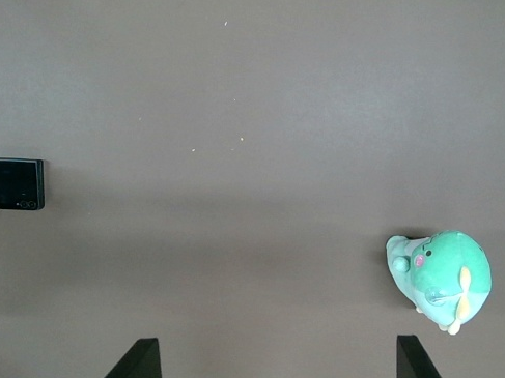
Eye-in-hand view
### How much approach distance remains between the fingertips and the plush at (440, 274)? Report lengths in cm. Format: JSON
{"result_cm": 32.8}

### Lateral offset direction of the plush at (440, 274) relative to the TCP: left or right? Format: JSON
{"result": "right"}

